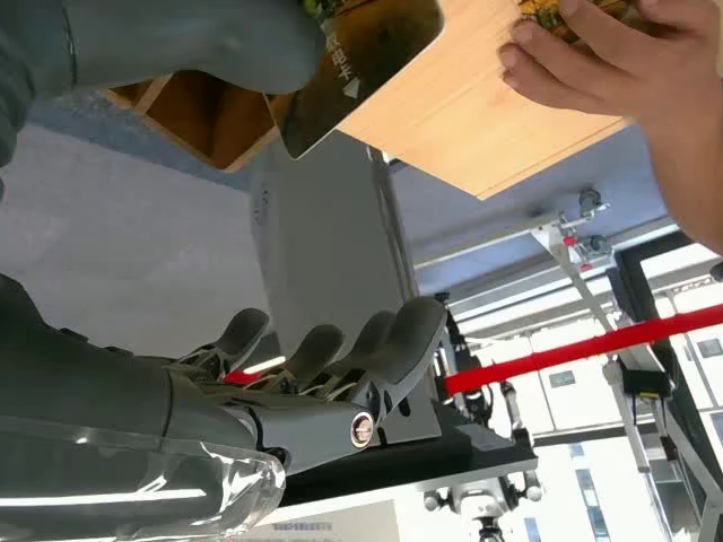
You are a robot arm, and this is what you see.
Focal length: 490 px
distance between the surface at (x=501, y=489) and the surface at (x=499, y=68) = 254.1 centimeters
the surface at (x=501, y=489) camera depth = 248.7 centimeters
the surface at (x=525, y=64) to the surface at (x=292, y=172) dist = 62.5 centimeters
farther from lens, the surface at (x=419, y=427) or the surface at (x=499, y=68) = the surface at (x=419, y=427)
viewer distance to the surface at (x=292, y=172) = 90.1 centimeters
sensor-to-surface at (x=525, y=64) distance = 32.5 centimeters
